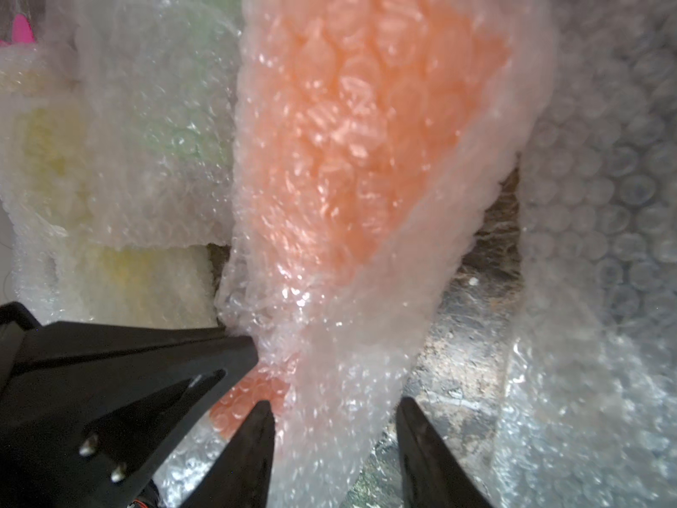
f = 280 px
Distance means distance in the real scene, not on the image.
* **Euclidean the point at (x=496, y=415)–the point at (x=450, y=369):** 2.8 cm
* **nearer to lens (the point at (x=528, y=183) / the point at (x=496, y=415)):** The point at (x=528, y=183)
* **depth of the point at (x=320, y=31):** 6.5 cm
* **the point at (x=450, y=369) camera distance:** 15.2 cm
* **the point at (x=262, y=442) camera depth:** 8.0 cm
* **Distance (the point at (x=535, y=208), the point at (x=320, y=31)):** 10.8 cm
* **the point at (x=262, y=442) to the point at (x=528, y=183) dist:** 13.4 cm
